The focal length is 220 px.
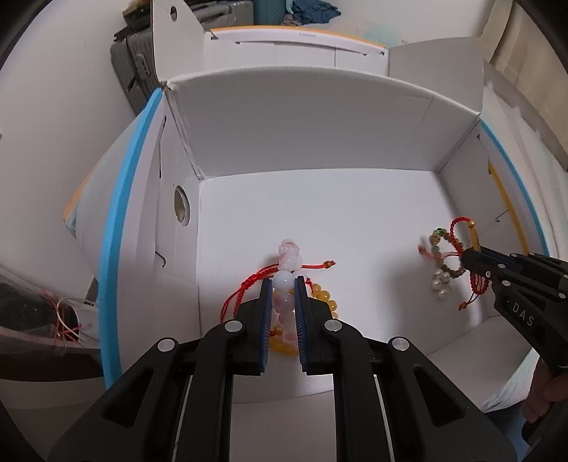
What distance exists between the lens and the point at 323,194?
8.67 inches

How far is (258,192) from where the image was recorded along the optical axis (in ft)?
0.710

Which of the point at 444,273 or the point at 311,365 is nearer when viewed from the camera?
the point at 311,365

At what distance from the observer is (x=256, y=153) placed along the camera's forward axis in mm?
200

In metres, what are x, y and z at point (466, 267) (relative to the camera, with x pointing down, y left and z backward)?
(0.030, -0.166, -0.143)

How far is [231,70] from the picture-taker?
4.69 inches

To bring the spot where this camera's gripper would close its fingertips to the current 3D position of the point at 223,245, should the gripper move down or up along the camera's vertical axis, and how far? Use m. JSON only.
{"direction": "up", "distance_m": 0.024}

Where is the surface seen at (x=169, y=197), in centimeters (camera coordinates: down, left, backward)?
(-2.5, 8.0, -13.9)

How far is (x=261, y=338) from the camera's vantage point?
7.0 cm

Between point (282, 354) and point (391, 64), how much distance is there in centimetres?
49.3

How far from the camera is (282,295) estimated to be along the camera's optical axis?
0.114 meters

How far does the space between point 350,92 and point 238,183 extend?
14.1 centimetres

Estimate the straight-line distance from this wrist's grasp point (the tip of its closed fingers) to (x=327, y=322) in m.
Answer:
0.060

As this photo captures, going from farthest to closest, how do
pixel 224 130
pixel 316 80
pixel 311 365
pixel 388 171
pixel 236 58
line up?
pixel 236 58
pixel 388 171
pixel 224 130
pixel 316 80
pixel 311 365

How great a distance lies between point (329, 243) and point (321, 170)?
0.279 ft

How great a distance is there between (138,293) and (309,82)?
0.573 feet

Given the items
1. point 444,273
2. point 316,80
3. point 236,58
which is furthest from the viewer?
point 236,58

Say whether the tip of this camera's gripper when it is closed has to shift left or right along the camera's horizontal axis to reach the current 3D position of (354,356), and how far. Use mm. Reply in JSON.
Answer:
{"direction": "right", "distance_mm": 22}

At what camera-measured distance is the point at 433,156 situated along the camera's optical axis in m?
0.222

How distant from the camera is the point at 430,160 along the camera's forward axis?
22.9cm

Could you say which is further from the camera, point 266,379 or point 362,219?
point 362,219

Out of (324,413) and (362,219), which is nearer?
(324,413)

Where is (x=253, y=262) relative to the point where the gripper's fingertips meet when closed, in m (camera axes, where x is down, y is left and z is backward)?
(-0.009, 0.025, -0.058)

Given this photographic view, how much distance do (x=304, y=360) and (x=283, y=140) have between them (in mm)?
181

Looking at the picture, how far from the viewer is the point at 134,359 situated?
0.064 metres

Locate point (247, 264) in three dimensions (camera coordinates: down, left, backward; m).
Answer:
(0.027, 0.031, -0.188)

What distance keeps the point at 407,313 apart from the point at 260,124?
219mm
